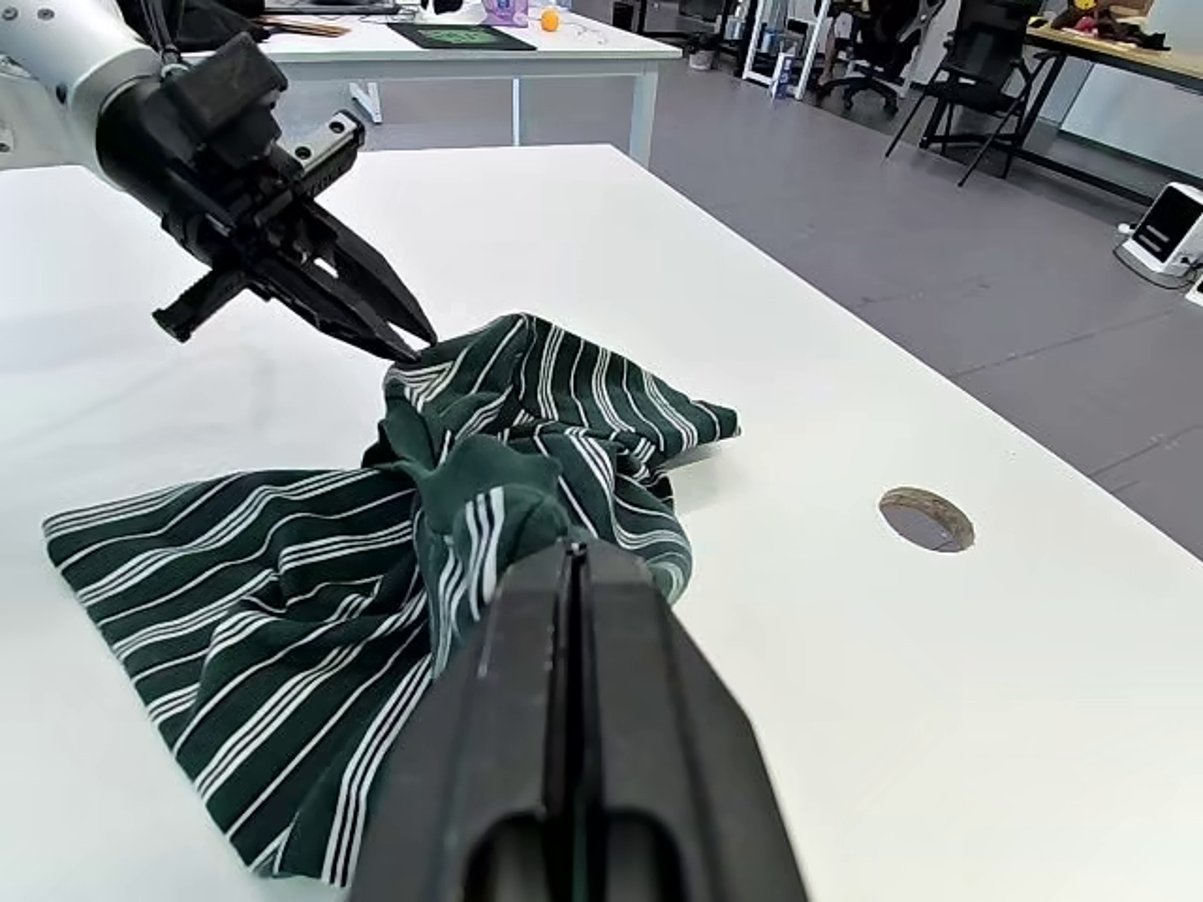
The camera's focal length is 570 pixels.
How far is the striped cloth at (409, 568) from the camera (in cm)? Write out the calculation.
True size ≈ 29.0 cm
Edges: (156, 726), (684, 398)
Apparent size = √((684 - 156)² + (726 - 398)²) = 622 px
Depth = focal length · true size / apparent size = 570 · 29.0 / 622 = 26.6 cm
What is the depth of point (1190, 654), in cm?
27.3
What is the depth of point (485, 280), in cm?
48.0
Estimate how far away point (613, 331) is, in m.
0.436
